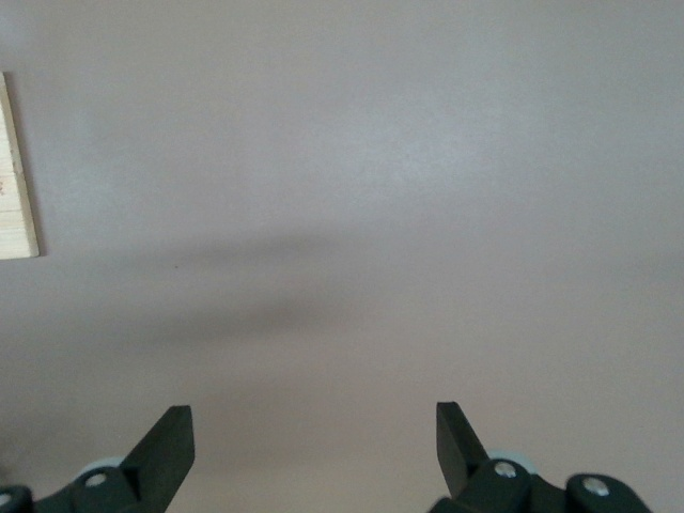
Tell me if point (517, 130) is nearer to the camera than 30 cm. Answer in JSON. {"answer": false}
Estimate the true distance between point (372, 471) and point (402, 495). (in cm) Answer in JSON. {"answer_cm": 6.0}
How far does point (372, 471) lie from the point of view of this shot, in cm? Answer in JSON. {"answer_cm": 61.4}
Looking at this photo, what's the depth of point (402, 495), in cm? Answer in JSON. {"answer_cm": 61.9}
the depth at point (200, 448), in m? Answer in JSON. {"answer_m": 0.609}
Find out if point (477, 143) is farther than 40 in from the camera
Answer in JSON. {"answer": false}
